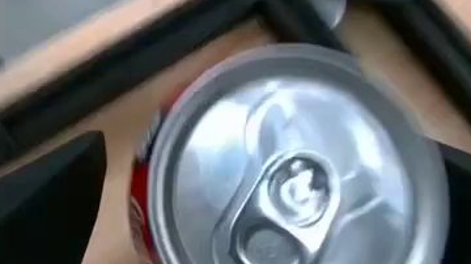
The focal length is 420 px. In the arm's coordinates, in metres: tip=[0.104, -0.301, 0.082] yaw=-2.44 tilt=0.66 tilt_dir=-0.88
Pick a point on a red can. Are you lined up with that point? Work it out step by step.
Red can: at (287, 183)
Where the gripper would land if lowered vertically: (263, 146)
Error right in the image ≈ 0.001 m
Error up in the image ≈ -0.011 m
Image right, in the arm's axes = (cos(yaw), sin(yaw)) = (cos(-2.44), sin(-2.44)) = (-0.764, -0.645)
Image up, in the arm's axes = (-sin(yaw), cos(yaw)) = (0.645, -0.764)
Move = error right · image right + error up · image up = 0.001 · (-0.764, -0.645) + (-0.011) · (0.645, -0.764) = (-0.008, 0.008) m
Goal = tip + move = (0.104, -0.301) + (-0.008, 0.008) = (0.096, -0.293) m
Length of the move = √((-0.008)² + 0.008²) = 0.011 m
Lined up (within 0.02 m)? 0.011 < 0.02, so yes
